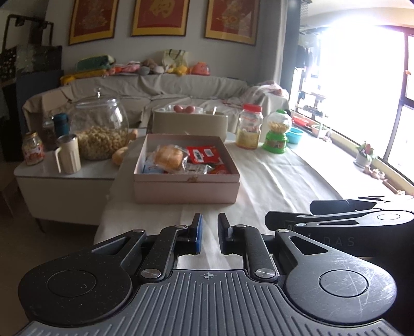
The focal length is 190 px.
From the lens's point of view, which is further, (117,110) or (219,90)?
(219,90)

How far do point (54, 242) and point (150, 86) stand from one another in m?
1.865

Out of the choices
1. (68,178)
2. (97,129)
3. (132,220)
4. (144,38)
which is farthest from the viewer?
(144,38)

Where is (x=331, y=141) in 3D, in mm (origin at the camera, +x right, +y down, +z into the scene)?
(2212, -529, 2888)

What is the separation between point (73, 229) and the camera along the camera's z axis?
824 mm

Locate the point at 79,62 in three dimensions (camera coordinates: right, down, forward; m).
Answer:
(-1.541, -1.321, 1.683)

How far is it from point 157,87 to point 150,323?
229.8cm

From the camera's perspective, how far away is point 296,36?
178.2 centimetres

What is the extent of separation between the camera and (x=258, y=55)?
7.162 ft

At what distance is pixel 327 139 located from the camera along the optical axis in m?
2.879

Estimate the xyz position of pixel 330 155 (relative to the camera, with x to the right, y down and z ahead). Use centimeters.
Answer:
(173.3, -21.1, 231.3)

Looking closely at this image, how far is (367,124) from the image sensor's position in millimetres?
2152

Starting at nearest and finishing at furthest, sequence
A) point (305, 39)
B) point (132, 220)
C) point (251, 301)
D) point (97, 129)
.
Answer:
1. point (251, 301)
2. point (132, 220)
3. point (97, 129)
4. point (305, 39)

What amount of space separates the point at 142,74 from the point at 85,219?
5.977 ft

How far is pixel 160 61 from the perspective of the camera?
2024 millimetres

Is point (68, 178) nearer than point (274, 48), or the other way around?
point (68, 178)

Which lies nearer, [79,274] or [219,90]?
[79,274]

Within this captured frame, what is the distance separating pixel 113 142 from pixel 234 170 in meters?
0.562

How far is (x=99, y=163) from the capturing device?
71.4cm

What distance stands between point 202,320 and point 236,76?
2616 millimetres

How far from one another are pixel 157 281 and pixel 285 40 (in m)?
2.528

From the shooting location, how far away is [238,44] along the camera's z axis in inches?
82.69

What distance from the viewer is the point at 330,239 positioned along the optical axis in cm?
9.7
